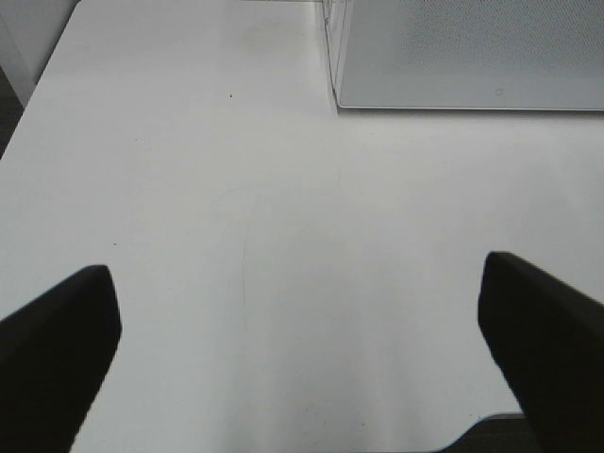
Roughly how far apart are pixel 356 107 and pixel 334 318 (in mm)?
258

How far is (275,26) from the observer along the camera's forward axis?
65.8cm

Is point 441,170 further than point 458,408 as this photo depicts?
Yes

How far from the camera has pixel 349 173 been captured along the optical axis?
1.604ft

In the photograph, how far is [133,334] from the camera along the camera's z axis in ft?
1.213

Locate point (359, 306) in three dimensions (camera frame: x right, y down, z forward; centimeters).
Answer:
(5.0, 8.5, 39.4)

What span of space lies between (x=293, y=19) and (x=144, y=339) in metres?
0.492

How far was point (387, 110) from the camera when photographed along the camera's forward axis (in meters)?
0.554

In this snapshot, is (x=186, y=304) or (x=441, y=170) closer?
(x=186, y=304)

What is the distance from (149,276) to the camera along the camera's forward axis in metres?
0.402

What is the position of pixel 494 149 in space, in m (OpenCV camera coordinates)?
(0.215, -0.062, 0.521)

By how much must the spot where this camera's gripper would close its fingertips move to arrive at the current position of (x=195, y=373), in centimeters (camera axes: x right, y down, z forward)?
(-7.9, 9.4, 23.2)

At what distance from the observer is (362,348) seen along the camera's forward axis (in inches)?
14.60

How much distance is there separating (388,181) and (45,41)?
1.501ft

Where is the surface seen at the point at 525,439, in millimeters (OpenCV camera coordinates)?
(161, 168, 338)

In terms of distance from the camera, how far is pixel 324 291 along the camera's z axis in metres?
0.401

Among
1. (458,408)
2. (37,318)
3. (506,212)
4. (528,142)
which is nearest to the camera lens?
(37,318)

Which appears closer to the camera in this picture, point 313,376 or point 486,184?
point 313,376

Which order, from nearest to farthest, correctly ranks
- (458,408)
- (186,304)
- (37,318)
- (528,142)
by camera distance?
1. (37,318)
2. (458,408)
3. (186,304)
4. (528,142)

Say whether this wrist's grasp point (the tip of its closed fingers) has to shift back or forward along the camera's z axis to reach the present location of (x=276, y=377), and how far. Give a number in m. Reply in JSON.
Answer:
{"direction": "forward", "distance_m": 0.233}

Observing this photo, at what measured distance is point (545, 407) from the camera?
9.7 cm

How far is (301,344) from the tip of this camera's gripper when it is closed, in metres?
0.262

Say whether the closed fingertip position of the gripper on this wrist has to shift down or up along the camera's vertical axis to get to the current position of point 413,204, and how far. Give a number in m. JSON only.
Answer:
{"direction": "up", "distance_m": 0.033}

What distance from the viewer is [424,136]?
529 mm

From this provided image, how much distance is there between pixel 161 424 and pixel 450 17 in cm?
42.7

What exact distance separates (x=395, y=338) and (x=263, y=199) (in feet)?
0.594

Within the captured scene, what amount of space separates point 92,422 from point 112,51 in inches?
17.89
